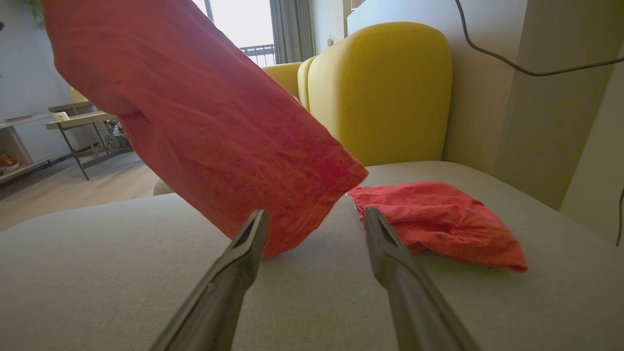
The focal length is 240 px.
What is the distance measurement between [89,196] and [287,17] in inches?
125.74

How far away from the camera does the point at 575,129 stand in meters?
0.53

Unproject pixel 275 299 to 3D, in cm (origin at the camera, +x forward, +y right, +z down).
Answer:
(25.0, -3.9, 10.8)

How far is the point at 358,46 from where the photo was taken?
589 mm

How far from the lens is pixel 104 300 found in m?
0.26

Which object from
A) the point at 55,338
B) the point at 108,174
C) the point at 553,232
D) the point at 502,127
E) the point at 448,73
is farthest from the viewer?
the point at 108,174

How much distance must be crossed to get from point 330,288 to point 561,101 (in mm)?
647

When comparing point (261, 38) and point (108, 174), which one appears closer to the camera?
point (108, 174)

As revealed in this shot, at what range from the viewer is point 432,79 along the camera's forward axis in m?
0.61

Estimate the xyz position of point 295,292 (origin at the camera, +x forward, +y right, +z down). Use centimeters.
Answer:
(25.4, -1.8, 10.3)

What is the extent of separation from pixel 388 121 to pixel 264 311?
0.57m

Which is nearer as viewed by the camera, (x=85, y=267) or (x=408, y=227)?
(x=408, y=227)

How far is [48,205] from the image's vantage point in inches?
60.23

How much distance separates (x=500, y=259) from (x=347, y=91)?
0.53 metres

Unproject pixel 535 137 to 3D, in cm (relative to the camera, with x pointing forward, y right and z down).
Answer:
(52.8, 50.3, -13.1)

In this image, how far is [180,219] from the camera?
397mm

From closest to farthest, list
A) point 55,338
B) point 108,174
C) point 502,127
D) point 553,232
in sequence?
point 55,338, point 553,232, point 502,127, point 108,174

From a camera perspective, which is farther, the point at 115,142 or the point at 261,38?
the point at 261,38

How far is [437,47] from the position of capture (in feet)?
1.91

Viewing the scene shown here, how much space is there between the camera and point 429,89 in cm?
61.5

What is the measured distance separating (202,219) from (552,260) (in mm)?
467

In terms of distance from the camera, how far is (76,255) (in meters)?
0.34

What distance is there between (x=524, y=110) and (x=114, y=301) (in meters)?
0.78
